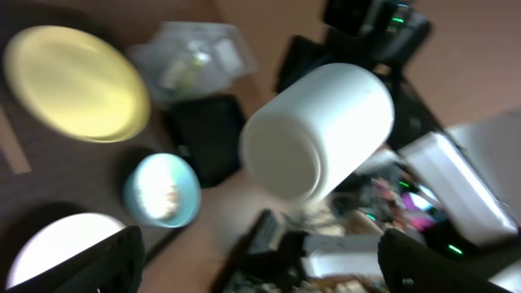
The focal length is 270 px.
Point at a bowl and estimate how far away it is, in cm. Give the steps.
Location: (164, 170)
Edge pixels: (124, 190), (199, 190)
Size in pixels = 199 - 124 = 75 px
True size ≈ 12.2 cm
Distance = focal length · true size / size in pixels = 270 · 12.2 / 75 = 43.9 cm
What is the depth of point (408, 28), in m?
0.238
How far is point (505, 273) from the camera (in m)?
0.327
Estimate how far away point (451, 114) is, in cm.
75.8
